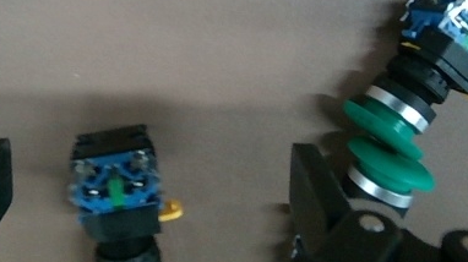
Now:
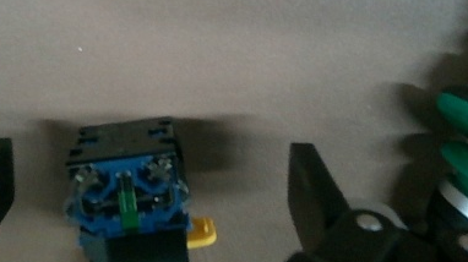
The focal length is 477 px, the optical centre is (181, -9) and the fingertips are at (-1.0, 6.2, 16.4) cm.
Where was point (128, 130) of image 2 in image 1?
[114, 135]
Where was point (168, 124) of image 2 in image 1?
[144, 128]
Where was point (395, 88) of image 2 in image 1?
[314, 97]
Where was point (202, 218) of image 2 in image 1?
[170, 198]
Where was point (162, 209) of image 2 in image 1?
[140, 190]
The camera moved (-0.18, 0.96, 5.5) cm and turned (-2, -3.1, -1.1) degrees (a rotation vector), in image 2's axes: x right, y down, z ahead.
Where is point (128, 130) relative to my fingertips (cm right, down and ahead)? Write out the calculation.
Match in image 1: (114, 135)
Lens distortion: small
Corrected for the turn = (114, 135) rotated by (2, 3.1, 1.1) degrees = (138, 115)
Shift in y = 115 - 130 = -15 px
Pixels from centre = 115 - (-9) = 124 px
Depth = (focal length * move down - pixels from centre * move ahead) / shift = (477 * 0.96 - 124 * 5.5) / (-15) = (457.92 - 682) / (-15) = -224.08 / (-15) = 14.9 cm
Right of the camera = (x - centre x) * depth / focal length = (128 - 181) * 14.9 / 477 = -1.7 cm
Down from the camera = (y - centre y) * depth / focal length = (130 - (-9)) * 14.9 / 477 = 4.3 cm
Offset = (right, down, depth) - fingertips = (-1.7, 4.3, 14.9) - (-1.0, 6.2, 16.4) = (-0.7, -1.9, -1.5) cm
Would closing now pinch that exact spot? no
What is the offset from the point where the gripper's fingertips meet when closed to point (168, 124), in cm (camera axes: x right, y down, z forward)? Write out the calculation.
Match in image 1: (144, 128)
Lens distortion: small, but the shift is too small to rely on once the turn is undone
Estimated depth ≈ 15.7 cm
Right of the camera = (x - centre x) * depth / focal length = (168 - 181) * 15.7 / 477 = -0.4 cm
Down from the camera = (y - centre y) * depth / focal length = (124 - (-9)) * 15.7 / 477 = 4.4 cm
Offset = (right, down, depth) - fingertips = (-0.4, 4.4, 15.7) - (-1.0, 6.2, 16.4) = (0.6, -1.8, -0.7) cm
Would closing now pinch that exact spot? no
